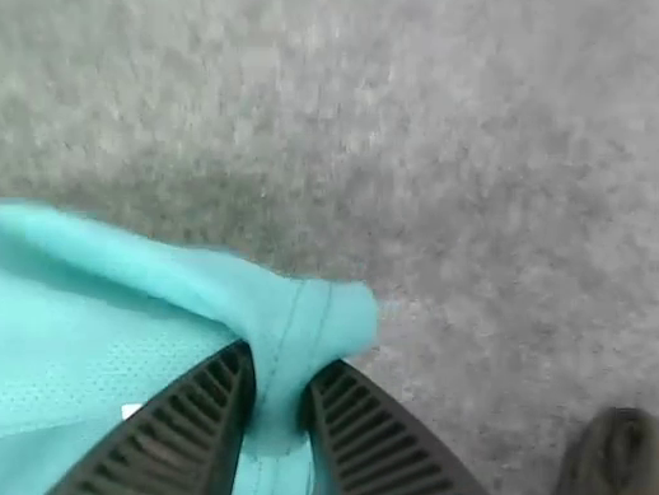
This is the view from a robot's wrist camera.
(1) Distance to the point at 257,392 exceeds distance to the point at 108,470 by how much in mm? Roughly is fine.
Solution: 39 millimetres.
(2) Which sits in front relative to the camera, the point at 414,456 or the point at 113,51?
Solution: The point at 414,456.
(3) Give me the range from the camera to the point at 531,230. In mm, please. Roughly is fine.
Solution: 206 millimetres.
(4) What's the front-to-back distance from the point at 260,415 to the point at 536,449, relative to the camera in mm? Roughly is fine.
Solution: 80 millimetres.
